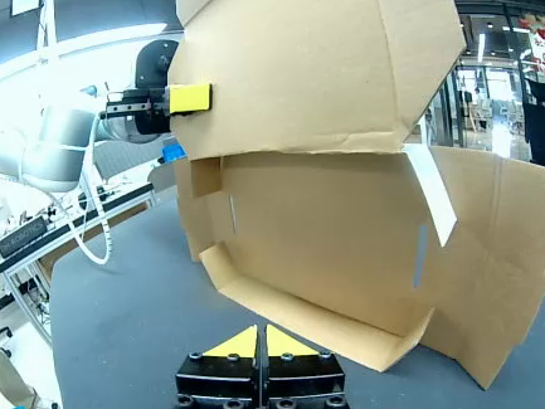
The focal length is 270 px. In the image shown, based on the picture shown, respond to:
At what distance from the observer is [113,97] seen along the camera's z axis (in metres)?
0.22

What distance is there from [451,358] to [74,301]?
44.8 centimetres

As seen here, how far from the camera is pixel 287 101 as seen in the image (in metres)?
0.14

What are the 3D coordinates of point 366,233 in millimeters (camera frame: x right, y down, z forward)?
(62, 18, 166)

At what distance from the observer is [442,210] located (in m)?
0.12

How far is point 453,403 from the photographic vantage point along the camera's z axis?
3.81 inches

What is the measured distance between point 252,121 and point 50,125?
0.36 metres

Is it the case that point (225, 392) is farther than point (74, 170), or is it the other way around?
point (74, 170)

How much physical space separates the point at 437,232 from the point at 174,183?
1.88 meters

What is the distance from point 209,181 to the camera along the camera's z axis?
0.26 m

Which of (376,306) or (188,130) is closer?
(376,306)

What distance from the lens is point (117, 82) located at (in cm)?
269.2

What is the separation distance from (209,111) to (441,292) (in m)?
0.21

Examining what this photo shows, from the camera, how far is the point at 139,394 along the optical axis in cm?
14.7

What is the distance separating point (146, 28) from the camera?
8.232ft

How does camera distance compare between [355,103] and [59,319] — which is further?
[59,319]

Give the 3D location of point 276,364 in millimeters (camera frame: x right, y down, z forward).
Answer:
(2, 55, 80)

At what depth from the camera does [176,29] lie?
3083 millimetres

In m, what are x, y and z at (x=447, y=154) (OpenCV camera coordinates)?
(0.090, -0.028, 0.114)

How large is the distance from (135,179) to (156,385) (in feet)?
7.80

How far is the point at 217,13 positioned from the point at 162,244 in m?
0.36

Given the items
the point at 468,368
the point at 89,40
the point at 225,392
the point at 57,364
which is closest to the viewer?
the point at 225,392

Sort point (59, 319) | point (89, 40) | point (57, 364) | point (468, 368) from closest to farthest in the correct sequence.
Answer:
point (468, 368) → point (57, 364) → point (59, 319) → point (89, 40)
